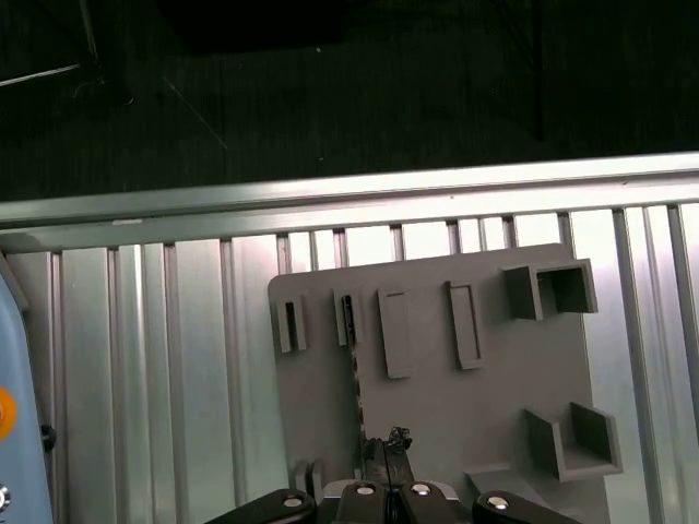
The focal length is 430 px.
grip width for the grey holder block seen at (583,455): 53 mm.
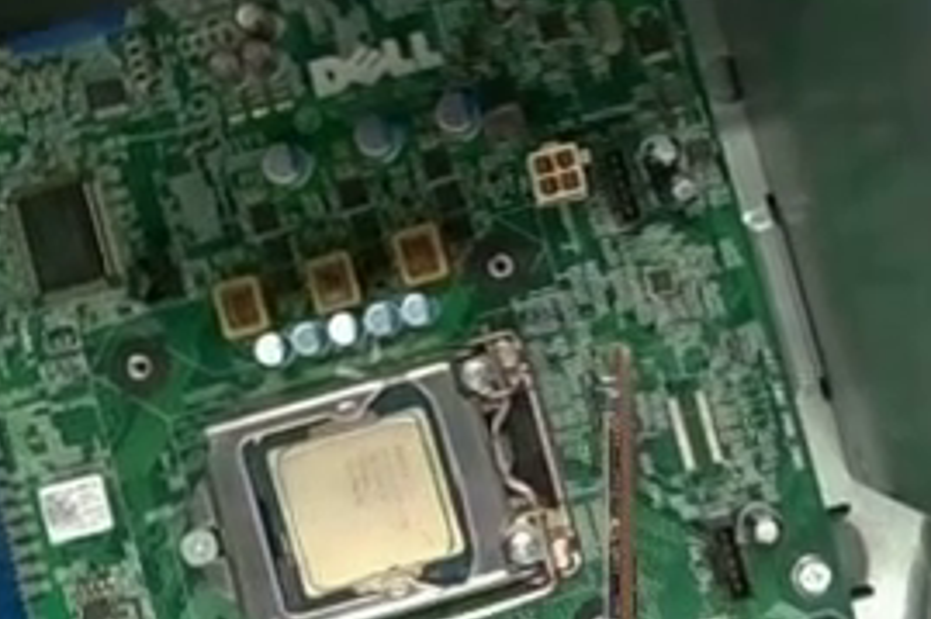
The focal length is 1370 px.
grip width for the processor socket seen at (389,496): 45 mm.
